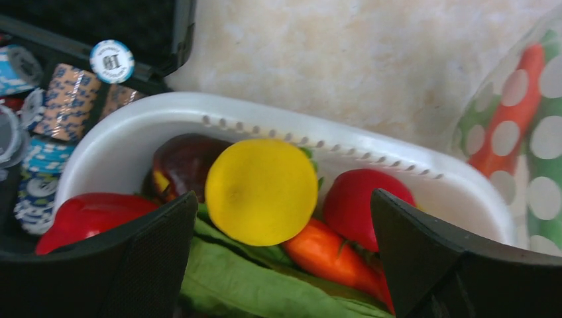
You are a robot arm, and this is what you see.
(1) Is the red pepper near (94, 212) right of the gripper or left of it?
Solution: That's left.
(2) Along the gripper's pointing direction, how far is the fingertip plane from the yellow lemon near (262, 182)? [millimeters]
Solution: Around 22 millimeters forward.
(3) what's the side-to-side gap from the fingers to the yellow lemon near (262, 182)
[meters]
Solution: Estimate: 0.014 meters to the left.
